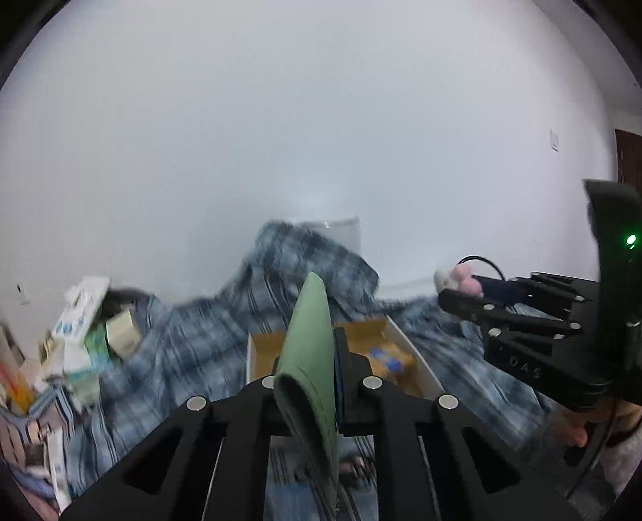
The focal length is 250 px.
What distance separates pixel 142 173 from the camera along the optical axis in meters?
0.375

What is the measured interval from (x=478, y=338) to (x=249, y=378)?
395mm

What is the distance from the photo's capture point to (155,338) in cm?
33.4

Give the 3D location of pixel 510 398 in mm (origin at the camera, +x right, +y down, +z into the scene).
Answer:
(282, 190, 247)

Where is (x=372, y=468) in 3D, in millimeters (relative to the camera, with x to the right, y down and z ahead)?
(56, 215, 200)

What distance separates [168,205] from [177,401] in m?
0.366

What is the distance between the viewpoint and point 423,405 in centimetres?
6.8

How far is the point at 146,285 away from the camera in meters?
0.461

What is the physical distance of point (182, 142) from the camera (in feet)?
1.240

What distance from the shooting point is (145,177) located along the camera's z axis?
38.1cm

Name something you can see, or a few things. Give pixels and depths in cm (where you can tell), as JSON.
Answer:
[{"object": "folded green cloth", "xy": [312, 340]}, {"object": "yellow pack", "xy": [391, 358], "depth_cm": 32.8}, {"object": "blue plaid shirt", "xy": [193, 344], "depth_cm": 33.6}, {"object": "white cardboard box", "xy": [418, 360], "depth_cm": 32.4}]

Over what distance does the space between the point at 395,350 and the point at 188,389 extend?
31.9 centimetres

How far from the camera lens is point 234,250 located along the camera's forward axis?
493mm

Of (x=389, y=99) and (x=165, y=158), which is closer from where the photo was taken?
(x=165, y=158)

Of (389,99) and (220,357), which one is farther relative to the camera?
(389,99)

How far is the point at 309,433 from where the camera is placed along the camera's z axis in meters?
0.063

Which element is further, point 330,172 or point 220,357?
point 330,172

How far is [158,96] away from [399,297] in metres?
0.710
